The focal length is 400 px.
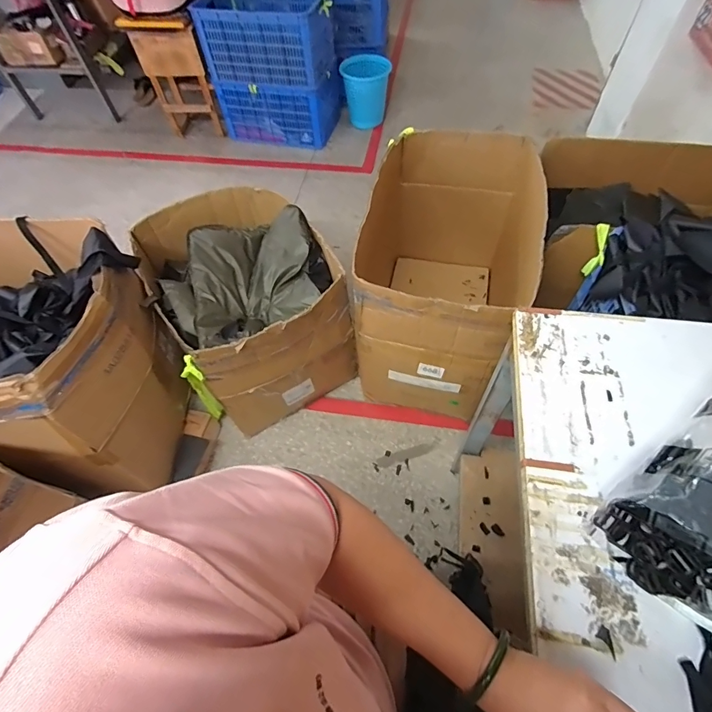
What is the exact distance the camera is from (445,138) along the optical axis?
1.237 metres

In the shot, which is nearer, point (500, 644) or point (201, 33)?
point (500, 644)

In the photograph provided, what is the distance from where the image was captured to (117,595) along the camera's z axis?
6.06 inches

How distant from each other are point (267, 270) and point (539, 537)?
2.964 feet

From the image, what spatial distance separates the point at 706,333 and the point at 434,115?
213.4cm

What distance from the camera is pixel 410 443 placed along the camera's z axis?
4.299 ft

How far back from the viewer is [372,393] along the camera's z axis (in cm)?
132.8

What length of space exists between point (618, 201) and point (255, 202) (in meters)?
1.151

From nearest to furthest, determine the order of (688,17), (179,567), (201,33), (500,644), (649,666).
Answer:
(179,567) < (500,644) < (649,666) < (688,17) < (201,33)

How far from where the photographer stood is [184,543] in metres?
0.187

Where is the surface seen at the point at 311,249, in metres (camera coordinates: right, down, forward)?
(-0.124, -0.296, 1.116)

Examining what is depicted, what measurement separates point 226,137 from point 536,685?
2532mm

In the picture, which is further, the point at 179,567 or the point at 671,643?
the point at 671,643

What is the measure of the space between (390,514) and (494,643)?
2.926 feet

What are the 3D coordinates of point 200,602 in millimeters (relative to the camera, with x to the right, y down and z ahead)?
(-68, 107, 174)

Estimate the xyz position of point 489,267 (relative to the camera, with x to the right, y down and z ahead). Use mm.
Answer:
(527, -351, 1578)

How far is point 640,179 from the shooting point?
1.229 m

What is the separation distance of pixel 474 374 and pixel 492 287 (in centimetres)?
65.6

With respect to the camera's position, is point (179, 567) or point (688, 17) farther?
point (688, 17)

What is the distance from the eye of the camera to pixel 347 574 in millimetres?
346

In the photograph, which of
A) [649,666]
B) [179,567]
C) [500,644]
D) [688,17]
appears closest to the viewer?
[179,567]

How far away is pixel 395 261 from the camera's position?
1.650 metres

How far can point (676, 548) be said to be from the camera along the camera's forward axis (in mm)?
452
